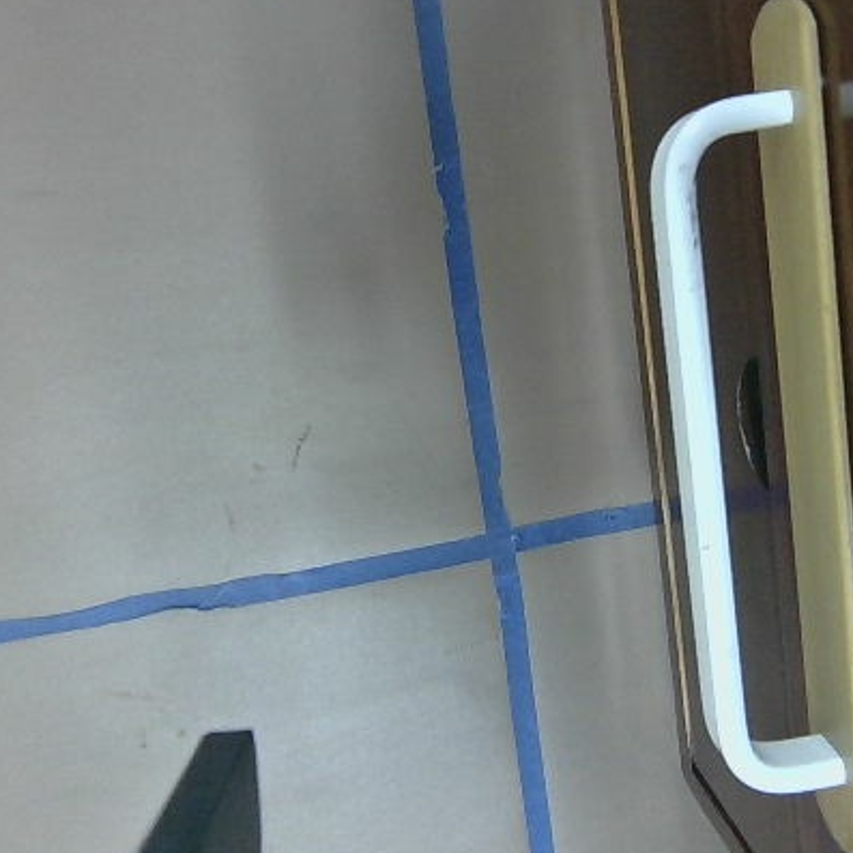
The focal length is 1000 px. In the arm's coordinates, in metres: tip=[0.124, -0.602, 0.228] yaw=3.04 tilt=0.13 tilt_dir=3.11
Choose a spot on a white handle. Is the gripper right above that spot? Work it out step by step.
White handle: at (796, 763)
Going straight down, the gripper lands at: (436, 479)
Gap right in the picture ≈ 0.074 m
Gap up in the picture ≈ -0.043 m
Picture right, in the arm's axes = (cos(yaw), sin(yaw)) = (cos(3.04), sin(3.04)) = (-0.995, 0.101)
Picture up, in the arm's axes = (-sin(yaw), cos(yaw)) = (-0.101, -0.995)
Move = gap right * picture right + gap up * picture up = 0.074 * (-0.995, 0.101) + (-0.043) * (-0.101, -0.995) = (-0.069, 0.050) m
New position = tip + move = (0.124, -0.602) + (-0.069, 0.050) = (0.055, -0.552) m
Length of the move = sqrt((-0.069)^2 + 0.050^2) = 0.085 m
Lined up (within 0.02 m)? 0.085 >= 0.02, so no
